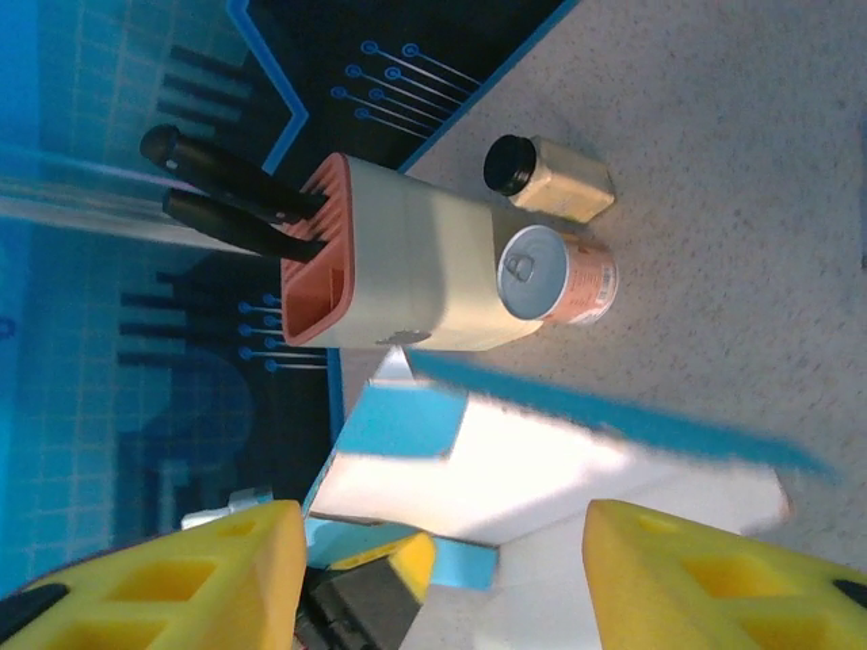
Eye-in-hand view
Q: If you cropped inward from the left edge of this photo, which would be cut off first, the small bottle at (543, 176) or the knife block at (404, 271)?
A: the knife block
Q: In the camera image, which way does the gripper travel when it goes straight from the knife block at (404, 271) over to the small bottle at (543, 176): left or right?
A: right
